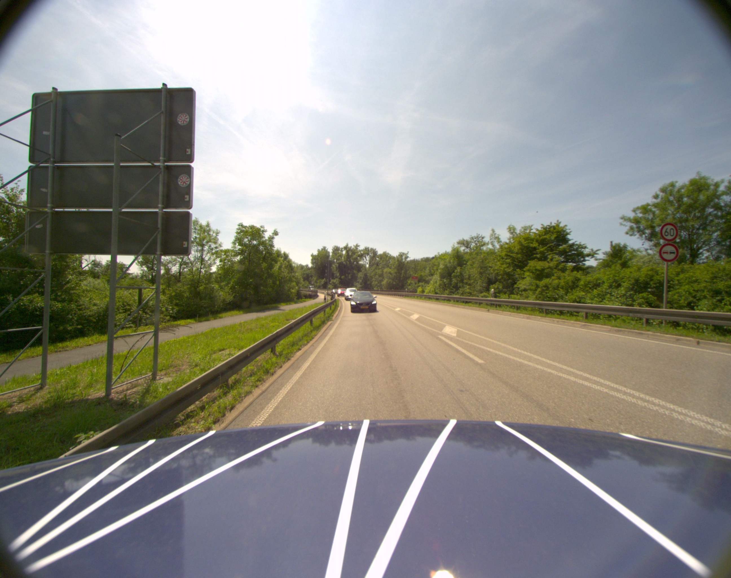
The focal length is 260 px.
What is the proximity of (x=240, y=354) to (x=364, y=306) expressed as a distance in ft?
36.5

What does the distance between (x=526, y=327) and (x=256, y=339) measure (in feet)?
31.8

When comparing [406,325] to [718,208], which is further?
[718,208]

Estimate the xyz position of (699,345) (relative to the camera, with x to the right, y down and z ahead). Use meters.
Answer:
(7.83, 1.25, 6.04)

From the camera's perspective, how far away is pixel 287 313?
55.2ft

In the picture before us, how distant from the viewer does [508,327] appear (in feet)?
33.6

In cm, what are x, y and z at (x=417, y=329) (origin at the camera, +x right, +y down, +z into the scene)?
(207, 152, 1048)

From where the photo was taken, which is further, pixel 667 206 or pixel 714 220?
pixel 667 206

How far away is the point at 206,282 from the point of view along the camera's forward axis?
16.3 meters

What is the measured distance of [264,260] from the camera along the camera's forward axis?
21.8 m

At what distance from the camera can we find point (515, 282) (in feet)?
67.6

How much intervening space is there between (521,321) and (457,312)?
5009mm

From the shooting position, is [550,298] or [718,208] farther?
[718,208]

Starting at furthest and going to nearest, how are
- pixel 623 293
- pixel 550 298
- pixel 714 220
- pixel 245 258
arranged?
pixel 714 220, pixel 245 258, pixel 550 298, pixel 623 293

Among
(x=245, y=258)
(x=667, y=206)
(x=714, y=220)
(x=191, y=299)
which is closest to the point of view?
(x=191, y=299)

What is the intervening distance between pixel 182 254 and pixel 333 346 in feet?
14.9

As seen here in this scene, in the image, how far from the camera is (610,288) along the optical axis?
37.7ft

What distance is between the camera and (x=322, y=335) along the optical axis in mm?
9400

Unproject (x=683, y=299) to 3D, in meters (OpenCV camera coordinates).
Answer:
(9.85, 0.24, 7.99)

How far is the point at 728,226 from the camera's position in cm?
2378

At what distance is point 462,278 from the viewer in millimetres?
25838

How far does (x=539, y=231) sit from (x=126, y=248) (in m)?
23.2

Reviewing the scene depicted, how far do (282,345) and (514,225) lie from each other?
2805cm
